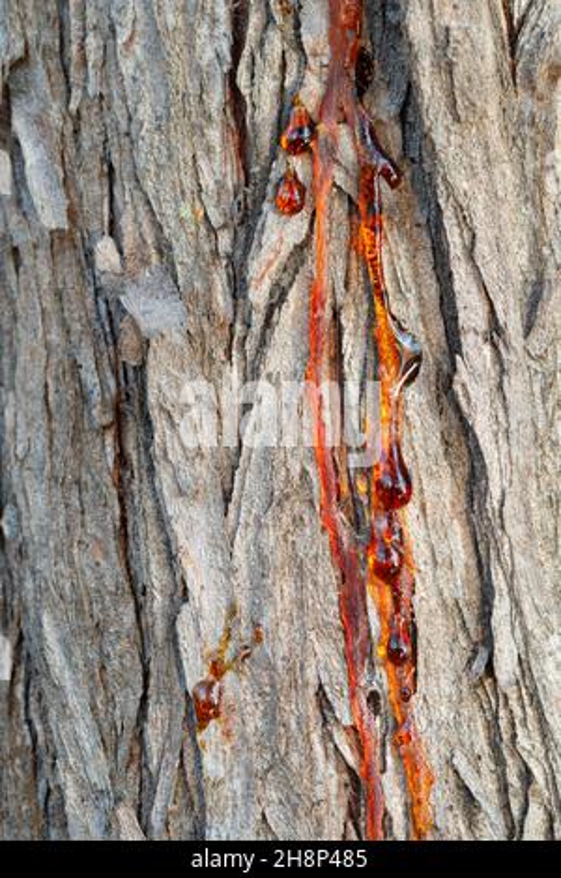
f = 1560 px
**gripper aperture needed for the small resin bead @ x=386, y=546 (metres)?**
0.009

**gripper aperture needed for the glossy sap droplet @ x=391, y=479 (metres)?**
0.010

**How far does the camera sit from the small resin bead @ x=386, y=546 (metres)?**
0.429

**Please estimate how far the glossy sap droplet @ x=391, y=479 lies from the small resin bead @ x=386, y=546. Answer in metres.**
0.019

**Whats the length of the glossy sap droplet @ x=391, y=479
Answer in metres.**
0.017

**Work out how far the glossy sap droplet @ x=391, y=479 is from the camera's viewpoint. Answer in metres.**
0.426

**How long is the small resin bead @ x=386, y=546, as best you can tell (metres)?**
0.019

